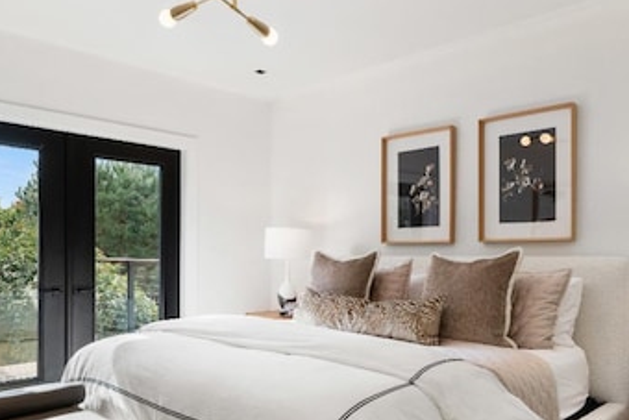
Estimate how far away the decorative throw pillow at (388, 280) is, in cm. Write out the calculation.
Edge pixels: (372, 280), (411, 280)
Real size: about 25.2 cm
Size in pixels = 411 - 372 = 39 px
Focal length: about 580 px
Distance from the camera = focal length * real size / size in pixels = 580 * 25.2 / 39 = 374.8 cm
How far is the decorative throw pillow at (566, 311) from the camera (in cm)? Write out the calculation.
Edge pixels: (574, 276), (562, 347)
Real size: about 40.0 cm
Size in pixels = sqrt((574 - 562)^2 + (347 - 276)^2) = 72 px
Distance from the camera = focal length * real size / size in pixels = 580 * 40.0 / 72 = 322.2 cm
